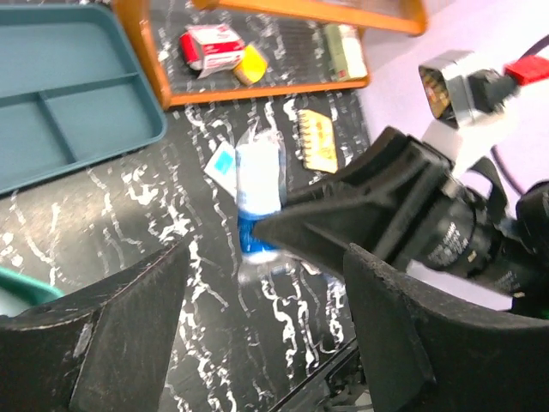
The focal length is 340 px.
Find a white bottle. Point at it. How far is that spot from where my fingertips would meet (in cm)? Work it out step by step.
Where the fingertips would meet: at (264, 251), depth ≈ 14.9 cm
White bottle: at (260, 150), depth ≈ 21.5 cm
Forward = object depth − fingertip depth = 21.5 − 14.9 = 6.6 cm
Right of the fingertips ≈ -0.3 cm
Down from the fingertips ≈ -5.6 cm
Straight-line distance = √(forward² + right² + down²) = √(6.6² + (-0.3)² + (-5.6)²) = 8.7 cm
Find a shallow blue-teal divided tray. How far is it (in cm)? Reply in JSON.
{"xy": [79, 105], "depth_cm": 35.1}
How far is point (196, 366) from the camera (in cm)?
39.3
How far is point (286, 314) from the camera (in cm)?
49.7
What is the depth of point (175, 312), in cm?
13.3
